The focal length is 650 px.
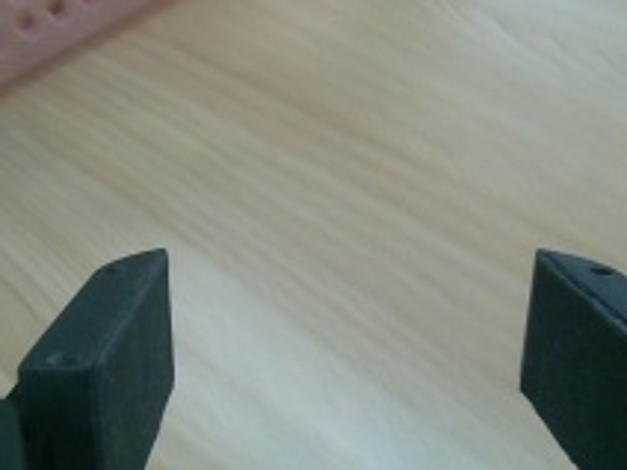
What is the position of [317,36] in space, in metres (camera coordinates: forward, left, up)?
(0.288, -0.002, 0.087)

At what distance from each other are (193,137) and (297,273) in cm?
7.8

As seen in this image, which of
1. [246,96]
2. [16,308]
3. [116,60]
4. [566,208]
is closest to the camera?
[16,308]

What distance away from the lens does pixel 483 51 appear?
0.275 meters

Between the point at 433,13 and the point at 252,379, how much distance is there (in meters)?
0.199

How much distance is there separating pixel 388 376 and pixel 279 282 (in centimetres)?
4.5

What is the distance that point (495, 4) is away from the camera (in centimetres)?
30.0

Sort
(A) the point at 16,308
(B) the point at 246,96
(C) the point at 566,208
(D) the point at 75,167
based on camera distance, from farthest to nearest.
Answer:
(B) the point at 246,96
(D) the point at 75,167
(C) the point at 566,208
(A) the point at 16,308

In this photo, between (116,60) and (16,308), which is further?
(116,60)

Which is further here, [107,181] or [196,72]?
[196,72]

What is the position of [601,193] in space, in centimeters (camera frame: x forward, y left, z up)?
(21.7, -9.6, 1.4)

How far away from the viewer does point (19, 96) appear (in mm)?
266

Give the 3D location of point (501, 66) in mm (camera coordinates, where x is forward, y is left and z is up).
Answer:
(268, -77, 69)

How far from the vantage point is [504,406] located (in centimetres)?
16.6

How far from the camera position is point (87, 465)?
0.069 m

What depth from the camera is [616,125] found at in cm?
24.0

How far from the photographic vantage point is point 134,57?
0.924 ft

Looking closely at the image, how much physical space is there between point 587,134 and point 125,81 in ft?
0.601

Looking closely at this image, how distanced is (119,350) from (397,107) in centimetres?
19.5

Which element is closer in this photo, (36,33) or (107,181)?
(107,181)

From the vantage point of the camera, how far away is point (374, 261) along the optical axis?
200 mm

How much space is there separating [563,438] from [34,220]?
185mm

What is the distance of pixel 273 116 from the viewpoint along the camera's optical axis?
0.250 metres
